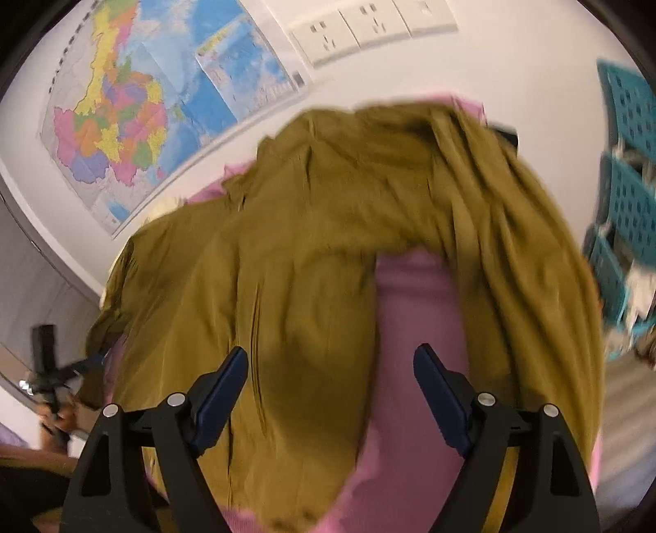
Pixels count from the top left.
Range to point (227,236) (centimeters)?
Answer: 25.2
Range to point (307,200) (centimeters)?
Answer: 24.2
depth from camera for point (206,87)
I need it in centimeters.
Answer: 33.2
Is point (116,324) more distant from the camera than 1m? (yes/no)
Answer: no
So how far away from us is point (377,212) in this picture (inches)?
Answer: 7.9
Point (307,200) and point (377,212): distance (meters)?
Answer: 0.078
